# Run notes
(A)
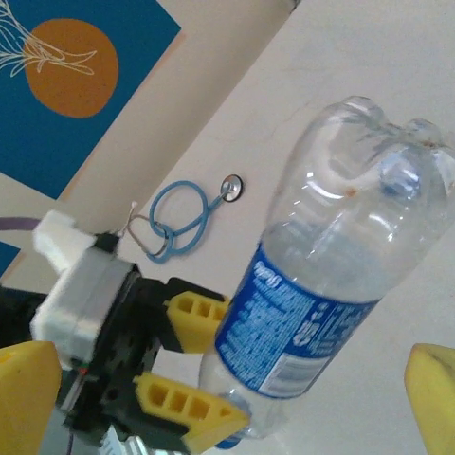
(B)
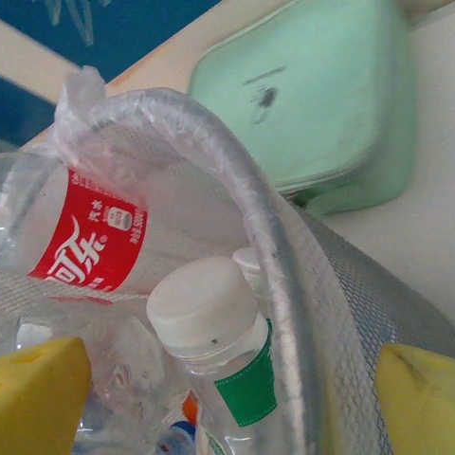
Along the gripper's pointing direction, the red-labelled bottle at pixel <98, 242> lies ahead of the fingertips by 72 millimetres.
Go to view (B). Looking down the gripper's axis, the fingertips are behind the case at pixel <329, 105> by 273 millimetres.
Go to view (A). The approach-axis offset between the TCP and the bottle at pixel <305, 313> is 54 millimetres.
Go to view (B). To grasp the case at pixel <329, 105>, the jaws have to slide right.
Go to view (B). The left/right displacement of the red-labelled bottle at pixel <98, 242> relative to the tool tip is 58 millimetres to the left.
